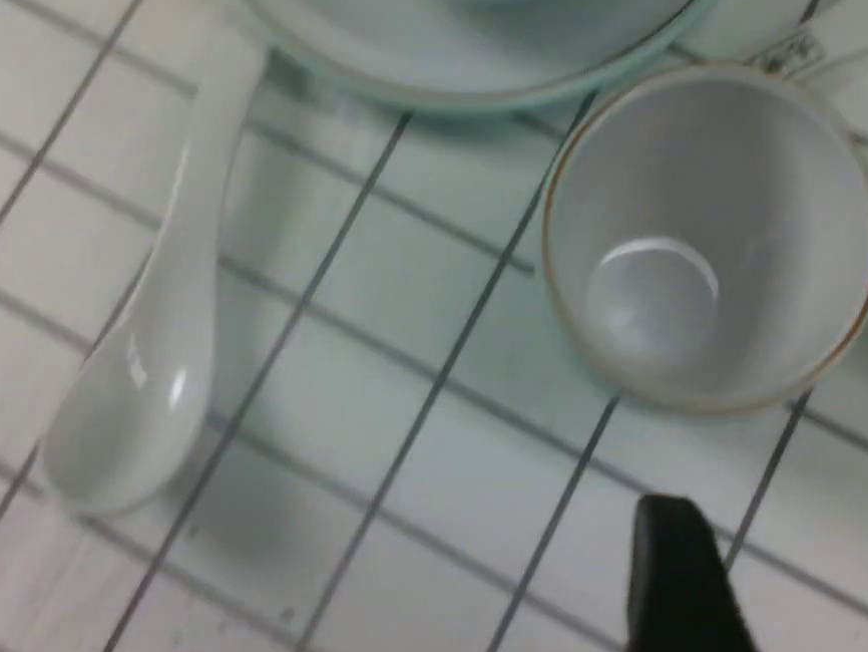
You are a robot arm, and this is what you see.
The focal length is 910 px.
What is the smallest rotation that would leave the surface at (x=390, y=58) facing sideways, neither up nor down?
Approximately 71°

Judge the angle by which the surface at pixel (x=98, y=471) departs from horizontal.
Approximately 6°

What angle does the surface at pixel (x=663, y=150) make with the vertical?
Approximately 9°

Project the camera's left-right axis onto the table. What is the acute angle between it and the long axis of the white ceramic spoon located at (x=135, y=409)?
Approximately 70°

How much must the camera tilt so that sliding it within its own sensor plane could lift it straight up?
Approximately 79°

